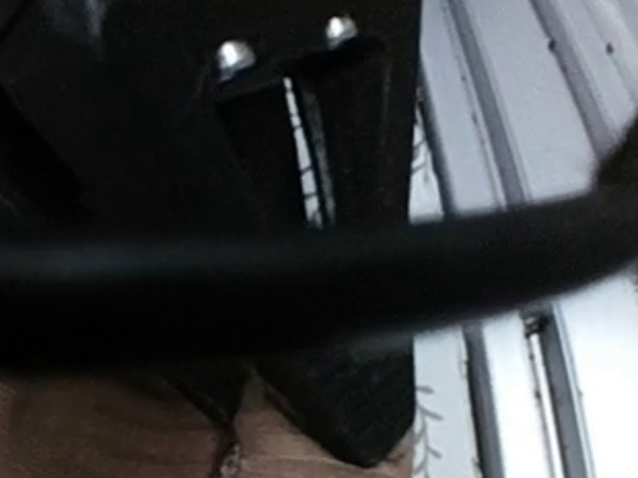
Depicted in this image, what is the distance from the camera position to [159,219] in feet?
0.259

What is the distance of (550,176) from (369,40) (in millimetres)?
87

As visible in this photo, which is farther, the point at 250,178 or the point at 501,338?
the point at 501,338

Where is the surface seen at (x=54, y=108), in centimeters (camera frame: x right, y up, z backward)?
(-3.0, 1.5, -7.4)

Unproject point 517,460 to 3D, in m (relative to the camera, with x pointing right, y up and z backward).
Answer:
(0.039, -0.042, -0.127)

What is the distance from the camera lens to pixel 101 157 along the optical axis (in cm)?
7.6

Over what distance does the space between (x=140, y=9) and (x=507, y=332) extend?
104 mm

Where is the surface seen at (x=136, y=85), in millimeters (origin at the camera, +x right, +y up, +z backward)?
(-18, 16, -68)

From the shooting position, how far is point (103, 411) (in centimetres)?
12.1

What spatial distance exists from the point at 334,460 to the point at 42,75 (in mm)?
66

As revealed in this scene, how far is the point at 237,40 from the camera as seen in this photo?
3.08 inches

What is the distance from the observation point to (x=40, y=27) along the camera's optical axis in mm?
67

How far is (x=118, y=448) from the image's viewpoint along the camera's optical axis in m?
0.118

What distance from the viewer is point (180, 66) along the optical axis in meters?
0.072

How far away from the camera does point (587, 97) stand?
0.604 feet

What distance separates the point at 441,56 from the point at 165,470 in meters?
0.135

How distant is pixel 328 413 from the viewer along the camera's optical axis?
9.5cm

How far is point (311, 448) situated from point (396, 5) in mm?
66
